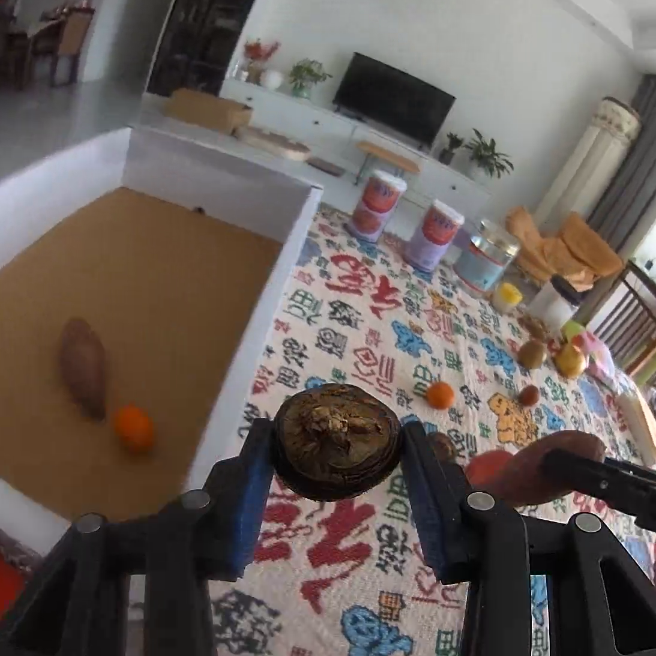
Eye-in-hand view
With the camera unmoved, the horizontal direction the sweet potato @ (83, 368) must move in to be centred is right.
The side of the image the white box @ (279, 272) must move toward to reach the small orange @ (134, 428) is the left.
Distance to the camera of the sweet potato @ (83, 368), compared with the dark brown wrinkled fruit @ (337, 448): farther.
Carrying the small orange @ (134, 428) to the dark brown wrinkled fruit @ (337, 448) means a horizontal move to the right in the frame.
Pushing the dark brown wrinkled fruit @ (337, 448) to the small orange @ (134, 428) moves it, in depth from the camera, farther
